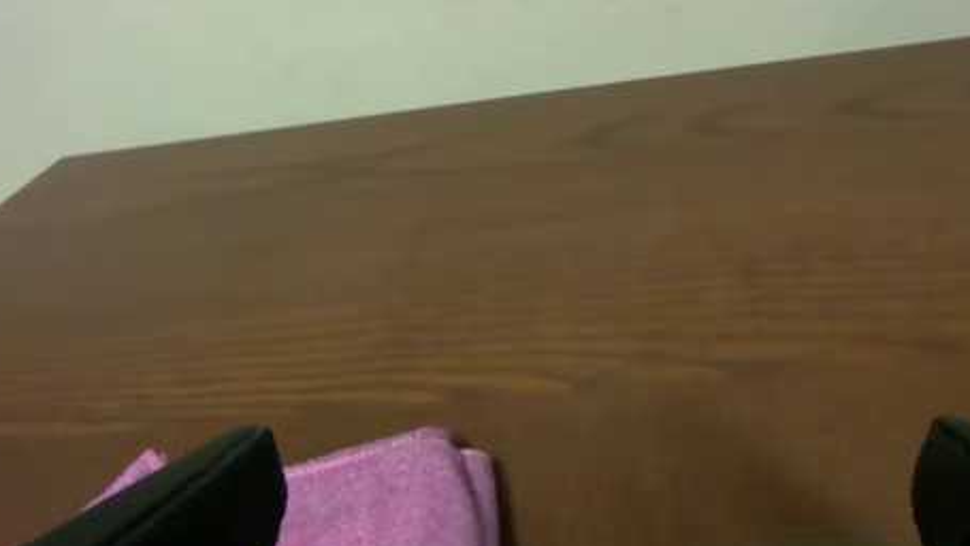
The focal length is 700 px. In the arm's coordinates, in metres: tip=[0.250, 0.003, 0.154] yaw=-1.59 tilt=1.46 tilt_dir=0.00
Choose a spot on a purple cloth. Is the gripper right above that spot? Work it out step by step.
Purple cloth: pixel (393, 519)
Going straight down, the gripper lands: below the picture
Offset right in the picture ≈ -0.084 m
Offset up in the picture ≈ 0.081 m
Picture right, in the arm's axes = (cos(yaw), sin(yaw)) = (cos(-1.59), sin(-1.59)) = (-0.019, -1.000)
Picture up, in the arm's axes = (-sin(yaw), cos(yaw)) = (1.000, -0.019)
Move = offset right × picture right + offset up × picture up = -0.084 × (-0.019, -1.000) + 0.081 × (1.000, -0.019) = (0.083, 0.082) m
New position = tip + move = (0.250, 0.003) + (0.083, 0.082) = (0.333, 0.085) m
Distance to move = √(0.083² + 0.082²) = 0.117 m
Lined up (within 0.02 m)? 0.117 ≥ 0.02, so no
